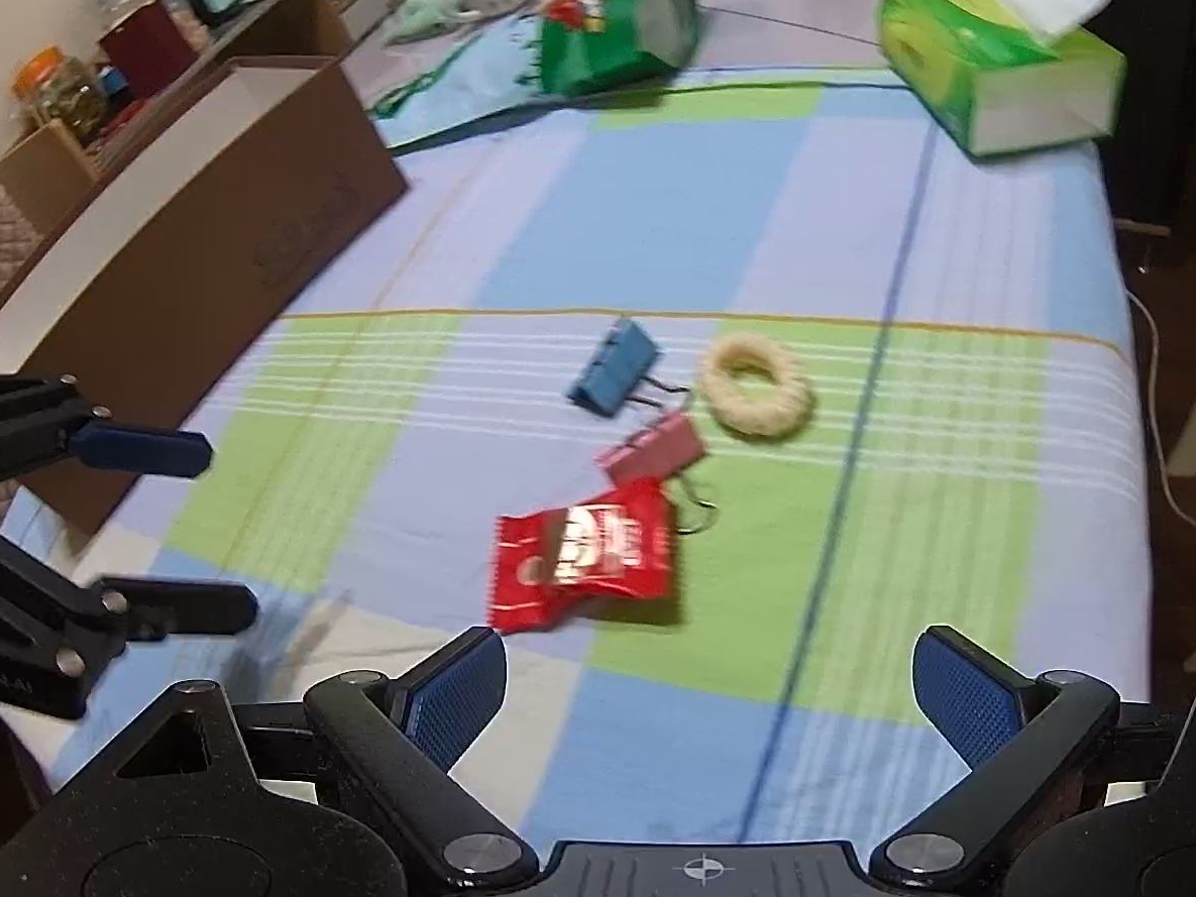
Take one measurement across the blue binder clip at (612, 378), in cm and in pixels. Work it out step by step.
True span ≈ 4.5 cm
Endpoints: (589, 412), (646, 331)
Span in pixels = √((646 − 589)² + (412 − 331)²) = 99 px
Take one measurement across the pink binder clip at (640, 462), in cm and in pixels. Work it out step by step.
True span ≈ 4.1 cm
Endpoints: (609, 484), (695, 427)
Span in pixels = √((695 − 609)² + (484 − 427)²) = 103 px
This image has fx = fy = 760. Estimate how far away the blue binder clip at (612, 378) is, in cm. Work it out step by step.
Distance = focal length × true span ÷ span in pixels = 760 × 4.5 ÷ 99 = 34.5 cm
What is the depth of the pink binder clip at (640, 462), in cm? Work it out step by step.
Distance = focal length × true span ÷ span in pixels = 760 × 4.1 ÷ 103 = 30.3 cm
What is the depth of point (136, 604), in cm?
16.8
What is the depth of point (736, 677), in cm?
25.9
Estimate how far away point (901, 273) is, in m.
0.34
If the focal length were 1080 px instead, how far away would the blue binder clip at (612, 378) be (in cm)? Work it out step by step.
Distance = focal length × true span ÷ span in pixels = 1080 × 4.5 ÷ 99 = 49.1 cm
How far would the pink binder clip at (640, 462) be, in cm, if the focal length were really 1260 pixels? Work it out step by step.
Distance = focal length × true span ÷ span in pixels = 1260 × 4.1 ÷ 103 = 50.2 cm
